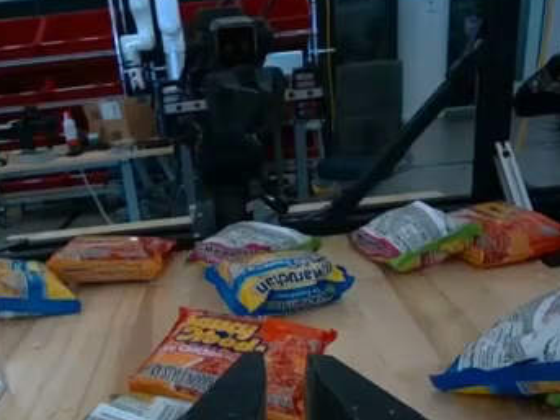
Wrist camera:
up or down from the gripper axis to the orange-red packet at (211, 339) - Down.
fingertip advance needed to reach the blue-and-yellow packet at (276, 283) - 16 in.
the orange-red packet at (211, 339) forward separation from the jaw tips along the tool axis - 11 in.
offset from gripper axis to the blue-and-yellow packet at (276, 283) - Right 1 in, down 5 in.
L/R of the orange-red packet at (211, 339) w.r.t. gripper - Left.
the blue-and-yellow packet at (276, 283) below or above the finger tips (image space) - Above.
